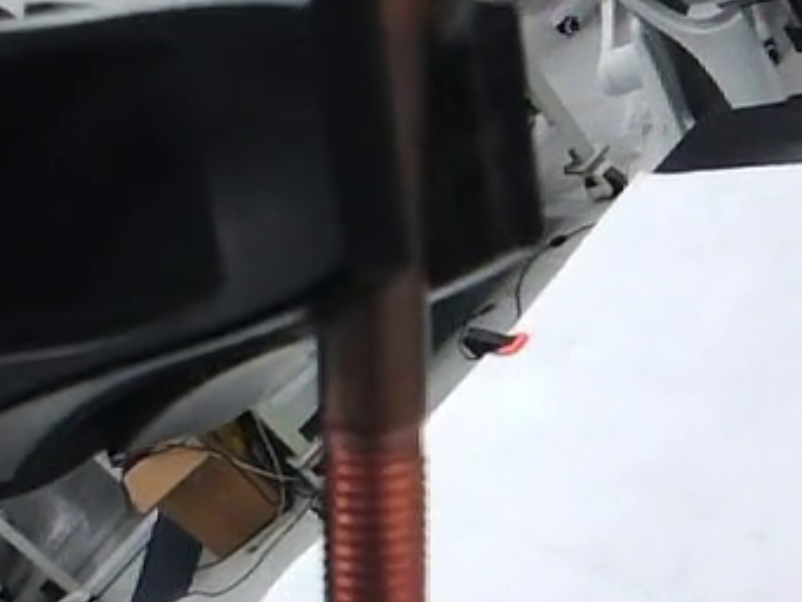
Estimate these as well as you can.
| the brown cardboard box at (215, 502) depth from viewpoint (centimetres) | 245.4 |
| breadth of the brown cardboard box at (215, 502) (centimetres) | 18.8 |
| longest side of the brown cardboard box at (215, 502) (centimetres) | 30.3 |
